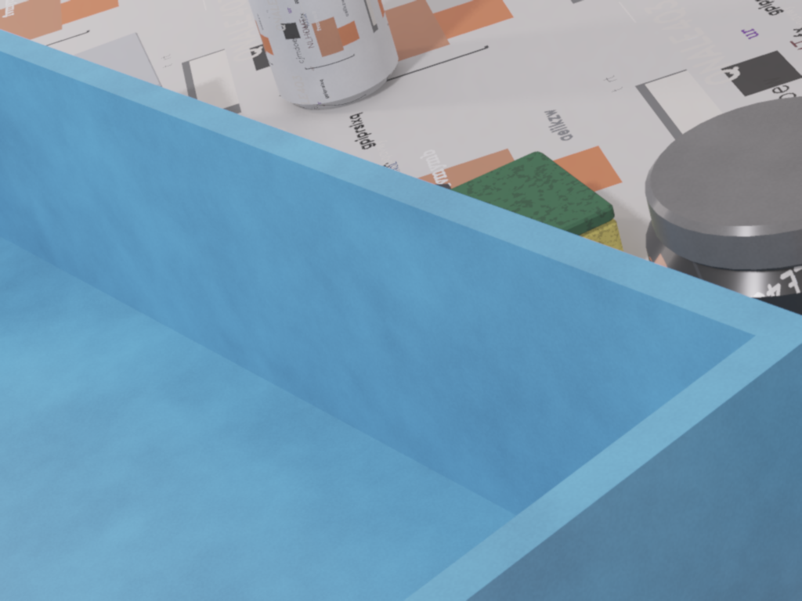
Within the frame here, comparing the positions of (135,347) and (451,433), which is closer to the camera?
(451,433)

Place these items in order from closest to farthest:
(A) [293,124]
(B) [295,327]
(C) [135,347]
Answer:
(B) [295,327] < (C) [135,347] < (A) [293,124]

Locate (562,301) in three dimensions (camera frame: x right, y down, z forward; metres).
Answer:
(0.045, 0.000, 0.527)

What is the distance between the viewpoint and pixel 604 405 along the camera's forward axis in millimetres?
539

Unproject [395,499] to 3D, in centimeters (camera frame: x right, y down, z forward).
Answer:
(-0.2, 6.7, 64.6)

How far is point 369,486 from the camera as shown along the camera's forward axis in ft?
2.153

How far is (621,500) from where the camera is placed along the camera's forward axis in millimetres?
432

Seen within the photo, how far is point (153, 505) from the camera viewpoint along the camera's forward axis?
681 mm

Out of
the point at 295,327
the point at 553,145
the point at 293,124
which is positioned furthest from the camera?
the point at 293,124

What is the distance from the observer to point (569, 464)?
1.883ft

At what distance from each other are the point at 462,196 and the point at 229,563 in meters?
0.161

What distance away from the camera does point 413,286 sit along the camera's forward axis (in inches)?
23.38

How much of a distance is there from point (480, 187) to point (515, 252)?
0.740 ft

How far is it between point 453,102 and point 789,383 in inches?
18.31

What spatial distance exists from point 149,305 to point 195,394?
69mm

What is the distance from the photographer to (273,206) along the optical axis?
0.644m

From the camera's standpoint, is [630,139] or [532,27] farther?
[532,27]

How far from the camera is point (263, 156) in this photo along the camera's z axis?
63.0 cm

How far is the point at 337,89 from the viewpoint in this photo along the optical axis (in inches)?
36.30

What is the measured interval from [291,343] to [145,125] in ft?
0.314

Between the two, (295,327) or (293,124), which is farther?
(293,124)

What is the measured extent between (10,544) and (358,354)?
5.77 inches

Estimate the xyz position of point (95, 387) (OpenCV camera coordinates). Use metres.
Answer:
(-0.122, 0.035, 0.762)
